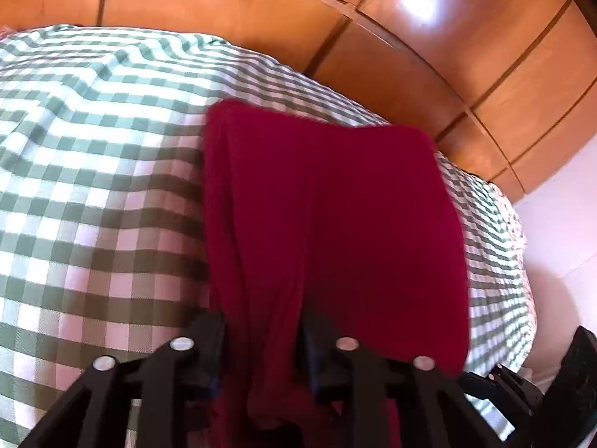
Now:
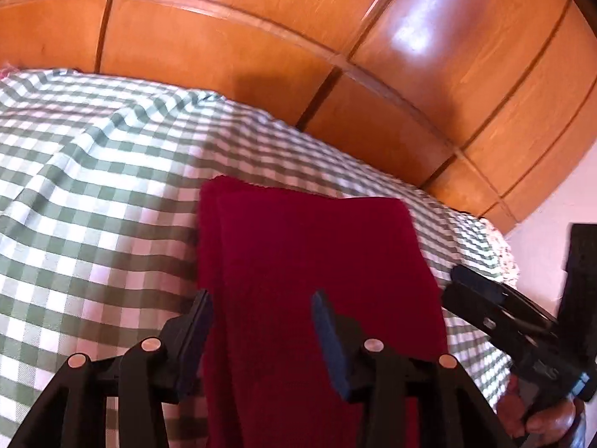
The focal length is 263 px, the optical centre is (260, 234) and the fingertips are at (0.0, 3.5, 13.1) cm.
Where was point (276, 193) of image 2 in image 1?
[289, 120]
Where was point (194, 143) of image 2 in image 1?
[201, 76]
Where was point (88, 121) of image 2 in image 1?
[91, 61]
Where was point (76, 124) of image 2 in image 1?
[78, 64]
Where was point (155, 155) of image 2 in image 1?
[160, 85]
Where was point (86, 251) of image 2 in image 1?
[84, 176]
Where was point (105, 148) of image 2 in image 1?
[108, 82]
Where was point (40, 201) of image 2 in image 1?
[38, 131]
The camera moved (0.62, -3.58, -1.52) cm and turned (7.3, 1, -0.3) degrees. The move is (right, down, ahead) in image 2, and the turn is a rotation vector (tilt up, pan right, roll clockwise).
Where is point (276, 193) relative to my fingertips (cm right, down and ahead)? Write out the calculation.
Match in image 1: (289, 120)
Lens distortion: too large to triangulate
Depth by eye ≈ 21.5 cm
Right of the camera = (x − centre x) × depth ÷ focal length = (276 − 260) × 21.5 ÷ 263 = 1.3 cm
Down from the camera = (y − centre y) × depth ÷ focal length = (193 − 234) × 21.5 ÷ 263 = -3.4 cm
Offset = (right, down, depth) − fingertips = (1.3, -3.4, 21.5) − (0.0, 3.5, 13.1) = (1.3, -6.9, 8.4) cm
Between the fingers? no
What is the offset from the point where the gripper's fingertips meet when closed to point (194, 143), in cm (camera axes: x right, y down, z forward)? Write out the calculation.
Match in image 1: (201, 76)
Lens distortion: too large to triangulate
Depth by eye ≈ 27.3 cm
Right of the camera ≈ -7.3 cm
Down from the camera ≈ -10.1 cm
Offset = (right, down, depth) − fingertips = (-7.3, -10.1, 27.3) − (0.0, 3.5, 13.1) = (-7.3, -13.6, 14.2) cm
Between the fingers? no
